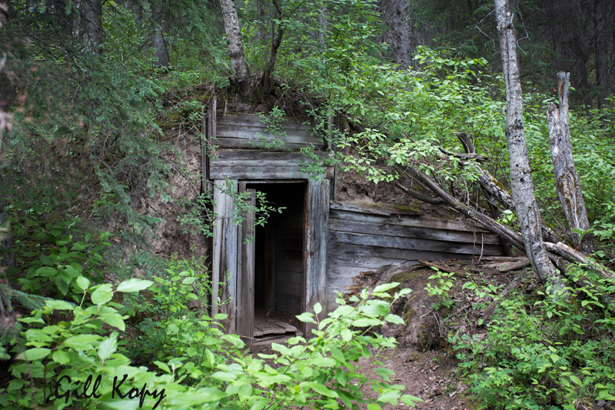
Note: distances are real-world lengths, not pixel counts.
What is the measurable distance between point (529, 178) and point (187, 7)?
4134mm

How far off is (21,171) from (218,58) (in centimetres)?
218

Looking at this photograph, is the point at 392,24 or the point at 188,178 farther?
the point at 392,24

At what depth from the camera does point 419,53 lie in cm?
644

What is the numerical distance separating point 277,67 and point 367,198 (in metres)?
2.52

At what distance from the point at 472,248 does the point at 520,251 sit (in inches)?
29.0

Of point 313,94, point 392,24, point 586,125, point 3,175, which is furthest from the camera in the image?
point 392,24

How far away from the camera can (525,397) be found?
3.26m

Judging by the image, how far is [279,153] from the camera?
222 inches

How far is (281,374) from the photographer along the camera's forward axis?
1.43 metres

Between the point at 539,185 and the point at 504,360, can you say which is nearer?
the point at 504,360

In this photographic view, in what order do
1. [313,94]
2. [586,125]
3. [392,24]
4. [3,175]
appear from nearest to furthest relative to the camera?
[3,175], [313,94], [586,125], [392,24]

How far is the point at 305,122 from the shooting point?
5434mm

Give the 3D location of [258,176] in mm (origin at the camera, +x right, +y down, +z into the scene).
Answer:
(-693, -404, 5512)

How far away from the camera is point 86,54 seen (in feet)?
9.54

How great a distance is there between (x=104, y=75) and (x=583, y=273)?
181 inches

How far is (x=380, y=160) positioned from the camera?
21.0 ft

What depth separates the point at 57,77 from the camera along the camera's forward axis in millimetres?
2764

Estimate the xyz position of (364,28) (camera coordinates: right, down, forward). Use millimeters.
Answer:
(854, -2673, 5871)

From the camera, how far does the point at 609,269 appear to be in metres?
4.21

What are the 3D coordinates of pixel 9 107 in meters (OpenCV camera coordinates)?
(-2.46, -0.81, 3.21)

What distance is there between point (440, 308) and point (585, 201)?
291cm

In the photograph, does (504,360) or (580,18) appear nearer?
(504,360)
